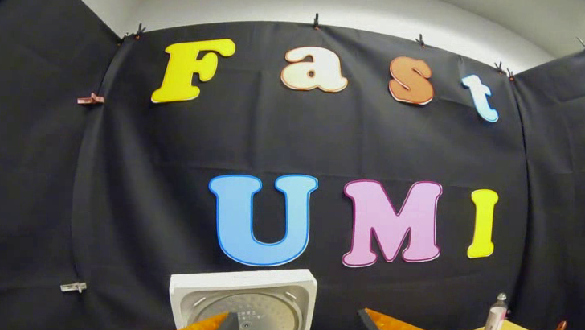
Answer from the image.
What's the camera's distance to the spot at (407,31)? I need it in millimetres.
1008 millimeters
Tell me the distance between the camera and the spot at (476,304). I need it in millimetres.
631 millimeters
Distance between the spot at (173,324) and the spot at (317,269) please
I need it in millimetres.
549 millimeters
